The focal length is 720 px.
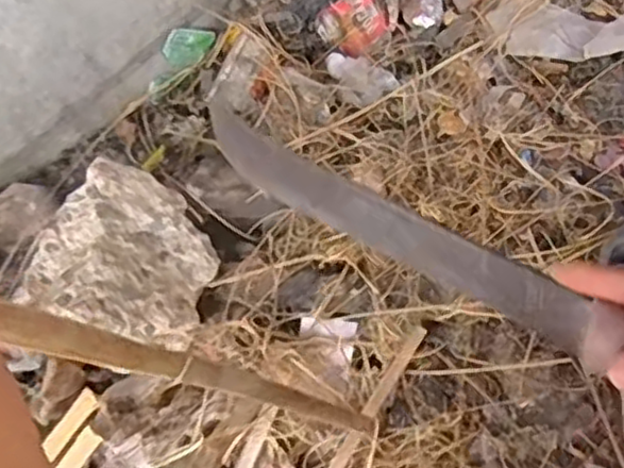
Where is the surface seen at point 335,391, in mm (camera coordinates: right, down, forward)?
(33, 175, 840)

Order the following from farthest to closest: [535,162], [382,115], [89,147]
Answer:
1. [89,147]
2. [382,115]
3. [535,162]

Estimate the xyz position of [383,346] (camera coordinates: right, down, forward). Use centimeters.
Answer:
(8.4, 12.3, 81.8)

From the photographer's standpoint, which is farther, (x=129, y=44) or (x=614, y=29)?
(x=129, y=44)

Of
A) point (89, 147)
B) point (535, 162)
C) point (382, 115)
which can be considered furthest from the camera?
point (89, 147)

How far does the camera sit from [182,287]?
91.3cm

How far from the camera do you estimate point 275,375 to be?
33.59 inches

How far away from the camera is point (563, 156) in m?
0.862

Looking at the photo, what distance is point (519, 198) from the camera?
33.73 inches

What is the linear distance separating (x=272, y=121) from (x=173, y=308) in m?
0.274

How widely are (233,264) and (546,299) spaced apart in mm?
638

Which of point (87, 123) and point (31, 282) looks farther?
point (87, 123)

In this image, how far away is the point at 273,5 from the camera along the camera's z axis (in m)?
1.044

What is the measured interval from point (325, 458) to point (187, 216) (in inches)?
13.03

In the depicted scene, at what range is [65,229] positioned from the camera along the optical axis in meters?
0.934

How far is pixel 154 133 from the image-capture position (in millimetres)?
1048

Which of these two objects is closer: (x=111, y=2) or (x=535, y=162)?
(x=535, y=162)

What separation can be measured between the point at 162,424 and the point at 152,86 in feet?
1.563

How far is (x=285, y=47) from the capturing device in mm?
1053

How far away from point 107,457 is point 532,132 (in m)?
0.619

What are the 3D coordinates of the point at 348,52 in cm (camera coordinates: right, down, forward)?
(5.8, -26.9, 107.0)

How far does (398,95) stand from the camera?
96.7cm

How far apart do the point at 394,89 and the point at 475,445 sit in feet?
1.567
